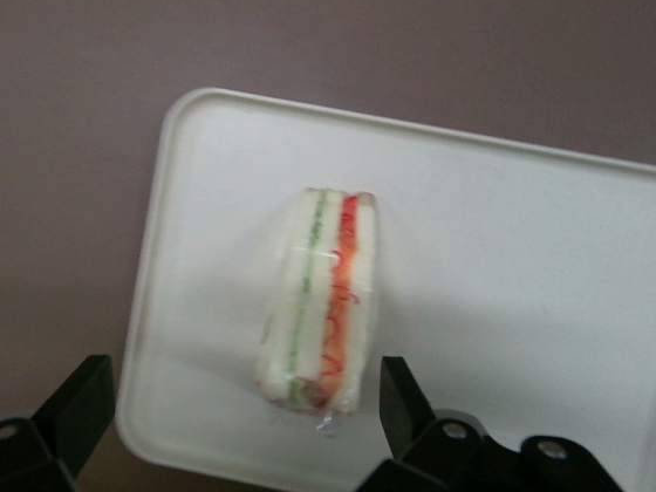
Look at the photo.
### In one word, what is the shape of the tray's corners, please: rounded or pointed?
Rounded

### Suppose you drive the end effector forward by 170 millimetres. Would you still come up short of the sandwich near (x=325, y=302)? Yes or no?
No.

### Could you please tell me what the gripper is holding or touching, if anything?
The gripper is not holding anything.

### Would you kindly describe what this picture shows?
A wrapped sandwich with green and red-orange filling lies on a white tray on a brownish surface, with parts of a black gripper visible at the bottom.

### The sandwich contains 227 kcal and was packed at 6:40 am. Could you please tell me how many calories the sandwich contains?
The sandwich contains 227 kcal.

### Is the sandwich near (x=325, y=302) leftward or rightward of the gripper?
Right.

